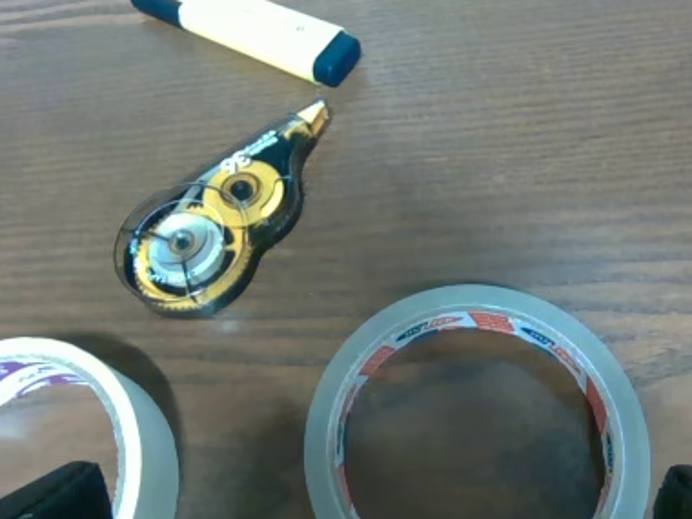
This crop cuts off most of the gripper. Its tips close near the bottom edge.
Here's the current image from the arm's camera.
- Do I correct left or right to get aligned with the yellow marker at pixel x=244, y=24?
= left
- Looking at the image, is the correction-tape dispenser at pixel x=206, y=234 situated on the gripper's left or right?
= left
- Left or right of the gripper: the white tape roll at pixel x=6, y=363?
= left
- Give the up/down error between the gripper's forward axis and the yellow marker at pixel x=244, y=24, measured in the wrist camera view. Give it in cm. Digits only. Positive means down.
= -6.2
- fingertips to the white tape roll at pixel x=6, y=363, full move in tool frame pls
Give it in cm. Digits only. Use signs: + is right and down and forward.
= -11.3, 2.8, 8.1
